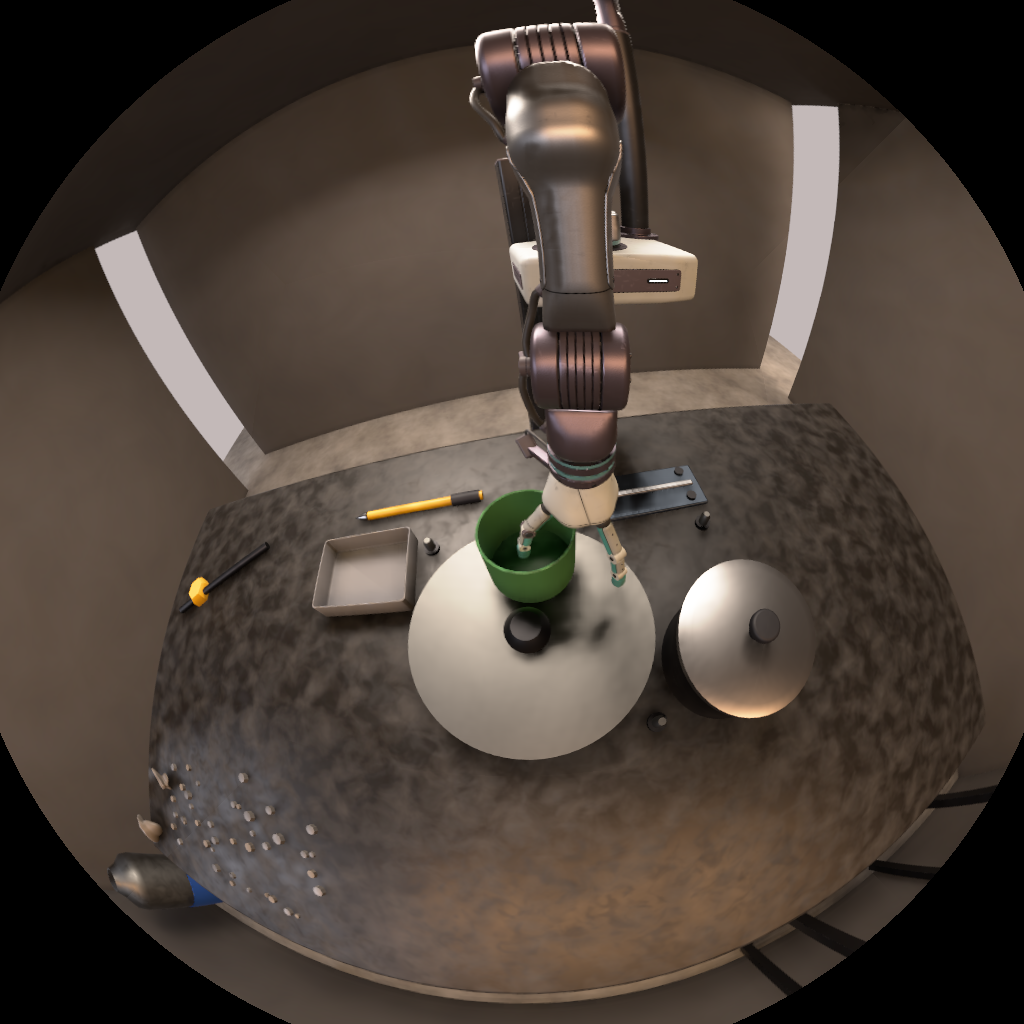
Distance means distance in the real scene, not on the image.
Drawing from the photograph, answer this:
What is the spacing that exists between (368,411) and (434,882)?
8.433 ft

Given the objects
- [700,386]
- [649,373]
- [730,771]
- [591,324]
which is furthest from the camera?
[649,373]

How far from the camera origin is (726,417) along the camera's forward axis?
63.0 cm

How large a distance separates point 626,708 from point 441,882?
336 mm

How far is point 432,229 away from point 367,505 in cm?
170.5

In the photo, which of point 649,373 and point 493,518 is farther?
point 649,373

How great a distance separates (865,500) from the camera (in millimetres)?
438

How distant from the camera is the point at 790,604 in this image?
27.5 cm

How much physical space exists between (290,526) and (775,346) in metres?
4.059

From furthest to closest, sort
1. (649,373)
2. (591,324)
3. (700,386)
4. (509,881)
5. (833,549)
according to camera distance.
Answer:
(649,373) > (700,386) > (833,549) > (509,881) > (591,324)

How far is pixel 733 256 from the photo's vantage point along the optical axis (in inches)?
56.69

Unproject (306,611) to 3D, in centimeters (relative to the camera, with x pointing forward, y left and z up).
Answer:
(49.1, 35.7, -17.3)

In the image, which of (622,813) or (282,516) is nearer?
(622,813)

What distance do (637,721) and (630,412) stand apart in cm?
193.4

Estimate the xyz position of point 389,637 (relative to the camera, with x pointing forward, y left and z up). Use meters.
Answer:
(0.450, 0.181, -0.185)

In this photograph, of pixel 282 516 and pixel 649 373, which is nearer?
pixel 282 516

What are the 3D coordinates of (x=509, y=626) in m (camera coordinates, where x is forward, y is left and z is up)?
(0.372, 0.003, -0.132)

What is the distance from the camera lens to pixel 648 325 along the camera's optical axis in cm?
192.2

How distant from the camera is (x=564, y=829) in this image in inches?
10.46

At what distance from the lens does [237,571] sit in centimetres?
55.9

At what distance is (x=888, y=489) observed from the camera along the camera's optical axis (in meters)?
0.435

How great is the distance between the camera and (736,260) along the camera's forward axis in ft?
4.788

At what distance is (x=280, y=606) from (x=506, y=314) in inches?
77.47
